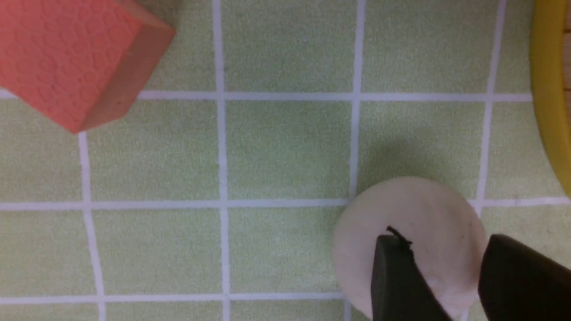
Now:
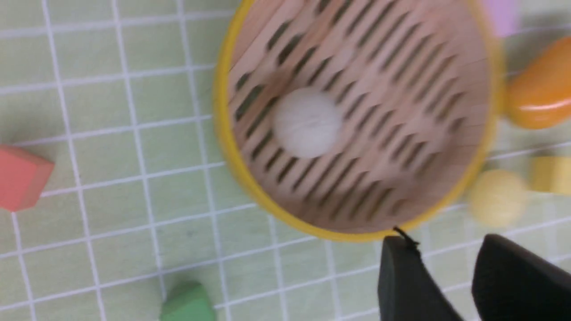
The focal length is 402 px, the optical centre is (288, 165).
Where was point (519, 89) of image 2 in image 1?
out of view
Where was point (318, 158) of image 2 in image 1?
out of view
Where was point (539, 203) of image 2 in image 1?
out of view
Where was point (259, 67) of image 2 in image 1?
out of view
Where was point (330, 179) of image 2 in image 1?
out of view
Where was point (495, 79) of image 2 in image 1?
out of view
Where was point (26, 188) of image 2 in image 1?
[111, 61]
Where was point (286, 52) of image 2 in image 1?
out of view
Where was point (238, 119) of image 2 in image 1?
out of view
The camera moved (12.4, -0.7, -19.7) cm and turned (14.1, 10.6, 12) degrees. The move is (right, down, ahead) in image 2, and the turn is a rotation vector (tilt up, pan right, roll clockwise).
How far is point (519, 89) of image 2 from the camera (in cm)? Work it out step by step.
Same point in image 1: out of view, so can't triangulate
Depth by eye ≈ 40.3 cm
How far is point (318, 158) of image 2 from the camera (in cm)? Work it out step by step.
Same point in image 1: out of view, so can't triangulate
Depth by eye ≈ 36.7 cm
